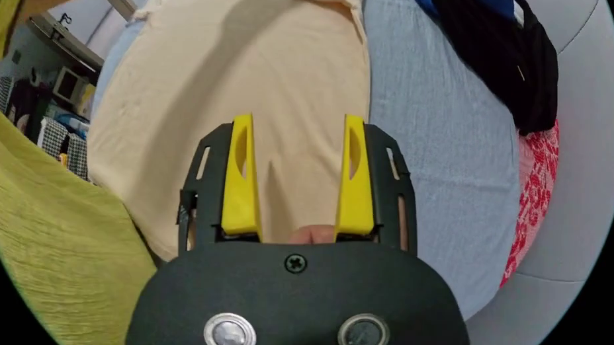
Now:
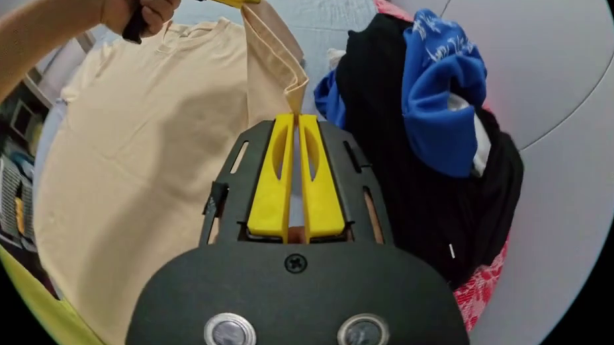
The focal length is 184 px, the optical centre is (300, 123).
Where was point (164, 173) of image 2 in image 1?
[290, 17]
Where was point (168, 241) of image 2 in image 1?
[299, 60]
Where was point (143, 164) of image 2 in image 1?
[264, 17]
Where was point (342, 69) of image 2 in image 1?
out of view
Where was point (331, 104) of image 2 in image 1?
out of view
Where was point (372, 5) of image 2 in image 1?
out of view
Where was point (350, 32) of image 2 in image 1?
out of view
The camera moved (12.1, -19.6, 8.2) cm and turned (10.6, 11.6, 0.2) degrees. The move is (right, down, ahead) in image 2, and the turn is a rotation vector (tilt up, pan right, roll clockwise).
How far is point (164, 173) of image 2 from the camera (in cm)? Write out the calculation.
In image 1: (290, 17)
Lens distortion: too large to triangulate
Depth ≈ 21.8 cm
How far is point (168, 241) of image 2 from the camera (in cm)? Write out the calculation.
In image 1: (299, 60)
Lens distortion: too large to triangulate
Depth ≈ 17.4 cm
